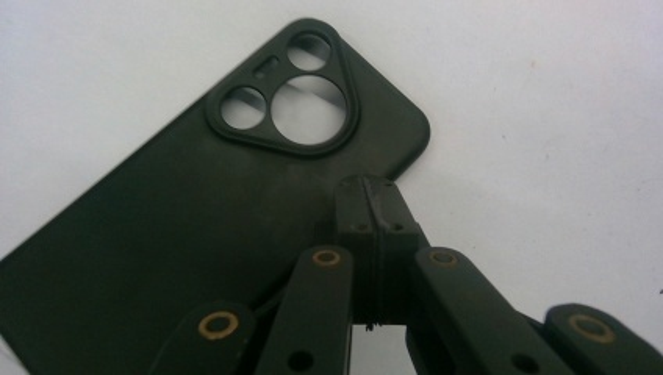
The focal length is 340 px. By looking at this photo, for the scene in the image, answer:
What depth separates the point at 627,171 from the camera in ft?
0.463

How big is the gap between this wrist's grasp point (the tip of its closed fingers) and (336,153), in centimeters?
2.6

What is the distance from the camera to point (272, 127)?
0.129 meters

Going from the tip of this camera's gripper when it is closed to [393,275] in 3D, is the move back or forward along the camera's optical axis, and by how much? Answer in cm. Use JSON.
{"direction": "back", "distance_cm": 3.4}

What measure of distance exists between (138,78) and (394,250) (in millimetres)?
134

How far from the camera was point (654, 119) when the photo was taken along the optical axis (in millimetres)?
146

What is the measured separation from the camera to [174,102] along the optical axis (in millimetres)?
144

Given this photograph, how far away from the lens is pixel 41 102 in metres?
0.143

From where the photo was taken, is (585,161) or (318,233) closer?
(318,233)

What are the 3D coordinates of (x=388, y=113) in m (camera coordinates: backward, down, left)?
(-0.134, -0.029, -0.023)

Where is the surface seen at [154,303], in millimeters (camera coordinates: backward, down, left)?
(-117, 41, 61)

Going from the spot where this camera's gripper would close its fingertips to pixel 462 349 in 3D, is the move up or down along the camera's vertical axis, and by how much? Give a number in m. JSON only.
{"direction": "down", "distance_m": 0.018}

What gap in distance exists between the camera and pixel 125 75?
0.479 ft

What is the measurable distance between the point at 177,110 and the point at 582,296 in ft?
0.587

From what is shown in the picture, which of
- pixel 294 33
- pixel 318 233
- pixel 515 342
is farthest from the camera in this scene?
pixel 294 33

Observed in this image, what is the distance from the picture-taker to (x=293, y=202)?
125 mm

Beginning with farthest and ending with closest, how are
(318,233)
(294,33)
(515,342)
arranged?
(294,33) → (318,233) → (515,342)

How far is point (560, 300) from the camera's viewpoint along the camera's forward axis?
130 millimetres

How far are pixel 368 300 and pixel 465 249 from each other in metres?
0.070

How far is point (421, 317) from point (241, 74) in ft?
0.361

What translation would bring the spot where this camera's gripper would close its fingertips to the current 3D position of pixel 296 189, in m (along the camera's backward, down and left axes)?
(-0.013, -0.006, 0.022)

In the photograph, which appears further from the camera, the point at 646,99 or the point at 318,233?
the point at 646,99

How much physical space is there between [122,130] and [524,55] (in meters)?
0.178

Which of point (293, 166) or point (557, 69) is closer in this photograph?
point (293, 166)

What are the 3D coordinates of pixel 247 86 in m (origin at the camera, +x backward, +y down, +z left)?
(-0.133, -0.039, 0.033)

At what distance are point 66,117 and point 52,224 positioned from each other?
4.8 cm

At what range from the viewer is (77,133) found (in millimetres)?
140
